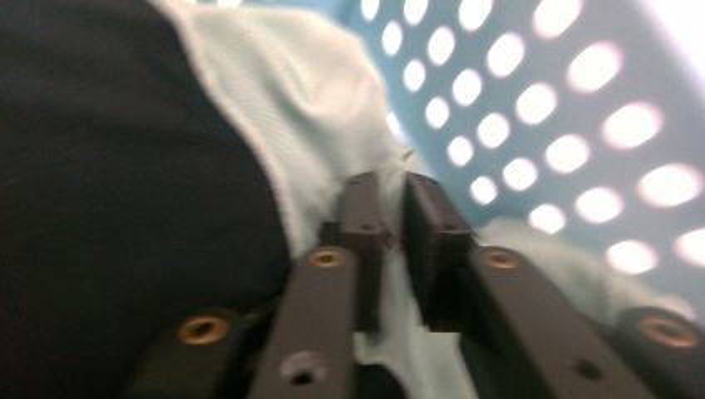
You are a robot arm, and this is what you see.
Looking through the camera, the point at (208, 68) is about nine centimetres away.
Taking depth into account, the point at (238, 55) and the point at (236, 177) are three centimetres apart.
The distance from the point at (298, 218) to the point at (270, 92) is three centimetres.
Measured from the camera, the farther of the point at (298, 218) and the point at (511, 266) is the point at (298, 218).
As the crow flies, the point at (511, 266) to the point at (208, 68) is nine centimetres.
The camera depth at the point at (236, 177) is nine centimetres.
The distance from the camera to the point at (165, 177) is eight centimetres.
